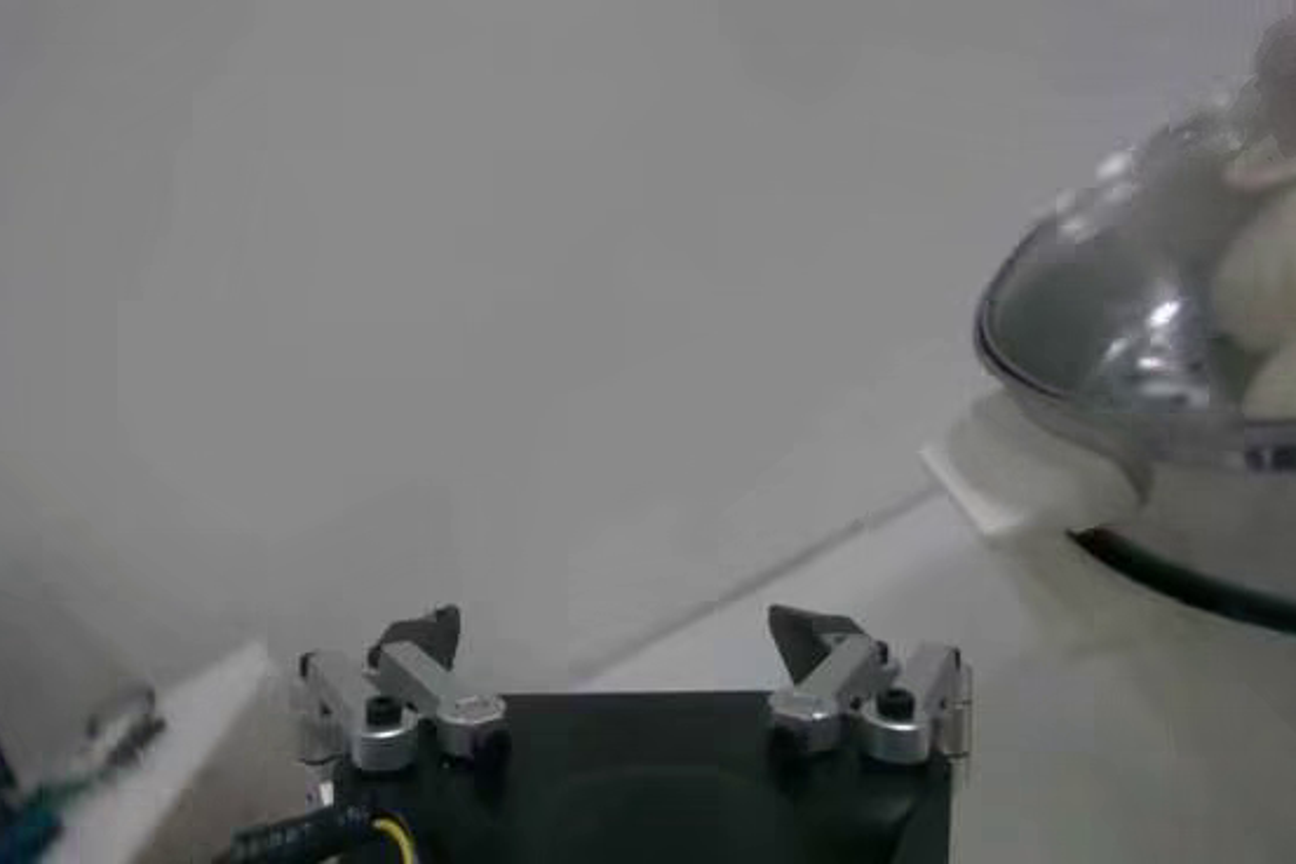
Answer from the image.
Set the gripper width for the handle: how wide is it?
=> 0.042 m
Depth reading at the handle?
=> 0.253 m
